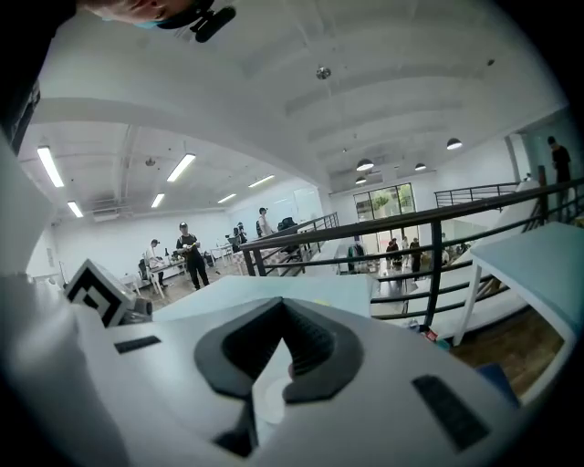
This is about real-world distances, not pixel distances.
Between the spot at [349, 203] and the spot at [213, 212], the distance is 5.81 meters.
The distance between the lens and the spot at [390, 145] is 3.95 meters.
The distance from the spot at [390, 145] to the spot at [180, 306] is 6.81 meters.
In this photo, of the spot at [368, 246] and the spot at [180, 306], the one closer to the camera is the spot at [180, 306].
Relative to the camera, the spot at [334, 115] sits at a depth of 2.65 meters.
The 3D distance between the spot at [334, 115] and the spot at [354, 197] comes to 3.56 meters.
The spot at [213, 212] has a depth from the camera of 5.49 meters.
